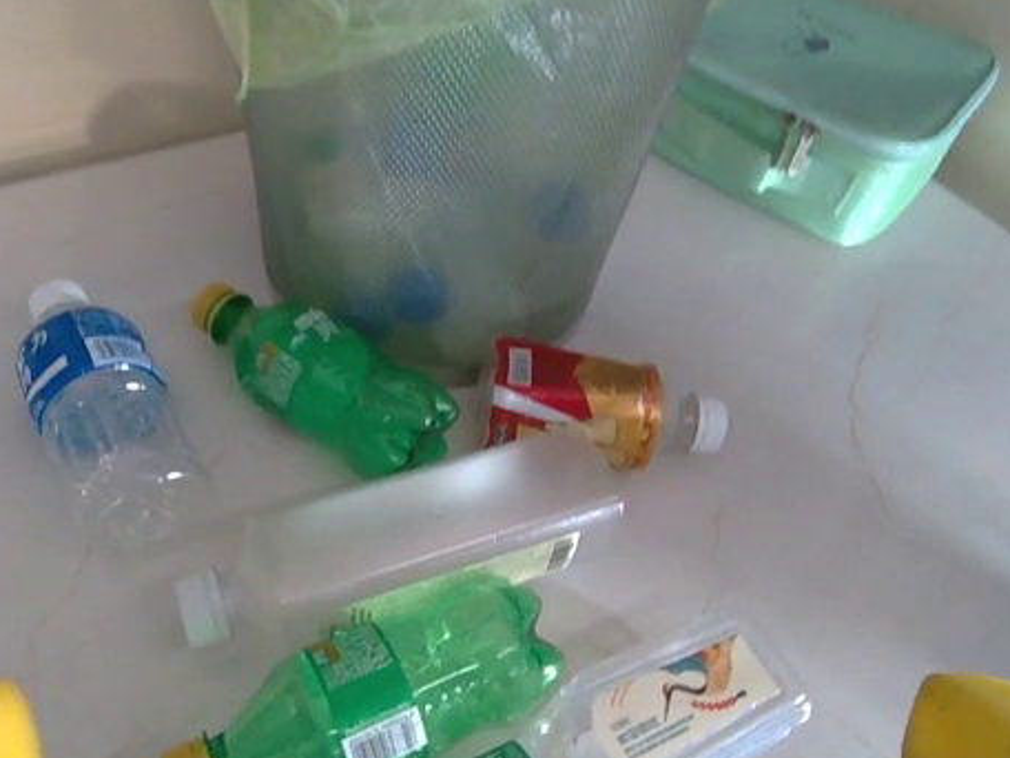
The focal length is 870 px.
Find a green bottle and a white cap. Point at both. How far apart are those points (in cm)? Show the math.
Green bottle: at (304, 366), depth ≈ 43.8 cm
White cap: at (200, 590), depth ≈ 36.6 cm
Offset in the image plane ≈ 10.2 cm
Depth offset = 43.8 - 36.6 = 7.2 cm
Straight-line distance = √(offset in the image plane² + depth offset²) = √(10.2² + 7.2²) = 12.5 cm
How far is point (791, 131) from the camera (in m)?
0.604
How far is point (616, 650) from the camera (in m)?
0.414
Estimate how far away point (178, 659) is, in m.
0.388
